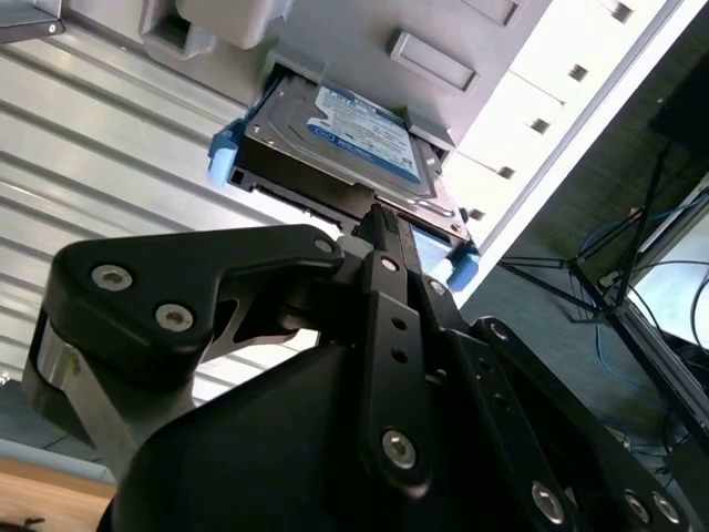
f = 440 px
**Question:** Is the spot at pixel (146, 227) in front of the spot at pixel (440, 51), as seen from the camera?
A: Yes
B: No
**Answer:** B

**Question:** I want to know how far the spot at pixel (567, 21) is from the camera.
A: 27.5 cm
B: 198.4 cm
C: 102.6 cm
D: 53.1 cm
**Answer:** A

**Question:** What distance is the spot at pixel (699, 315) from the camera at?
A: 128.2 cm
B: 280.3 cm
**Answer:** A

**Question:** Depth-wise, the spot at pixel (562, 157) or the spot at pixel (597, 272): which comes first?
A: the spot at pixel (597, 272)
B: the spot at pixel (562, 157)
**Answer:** B

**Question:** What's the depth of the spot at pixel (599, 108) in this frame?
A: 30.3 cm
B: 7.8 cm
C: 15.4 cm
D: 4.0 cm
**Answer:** A

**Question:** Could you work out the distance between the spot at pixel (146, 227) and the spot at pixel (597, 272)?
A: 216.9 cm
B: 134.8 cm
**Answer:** B

